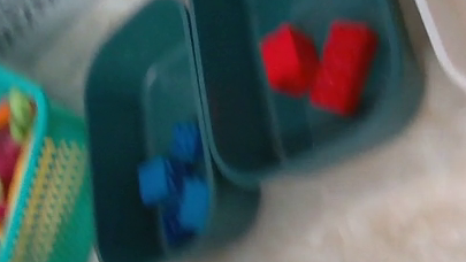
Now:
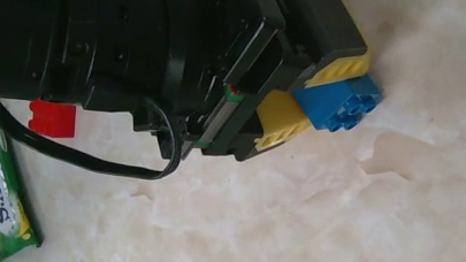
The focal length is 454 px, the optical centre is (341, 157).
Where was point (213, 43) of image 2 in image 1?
moved
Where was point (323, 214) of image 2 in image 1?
out of view
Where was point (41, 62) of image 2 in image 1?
moved
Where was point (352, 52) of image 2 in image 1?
moved
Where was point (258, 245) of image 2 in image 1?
out of view
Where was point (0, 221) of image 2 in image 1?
out of view
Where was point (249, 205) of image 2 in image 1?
out of view
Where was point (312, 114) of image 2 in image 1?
moved
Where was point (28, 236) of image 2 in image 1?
out of view
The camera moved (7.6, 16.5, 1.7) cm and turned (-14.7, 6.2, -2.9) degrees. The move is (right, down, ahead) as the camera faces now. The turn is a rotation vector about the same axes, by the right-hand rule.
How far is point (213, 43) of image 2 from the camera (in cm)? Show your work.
Match in image 1: it moved, so can't triangulate
Depth by eye ~ 18.3 cm
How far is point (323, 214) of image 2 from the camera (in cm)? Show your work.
Match in image 1: out of view, so can't triangulate
Depth by eye ~ 28.7 cm
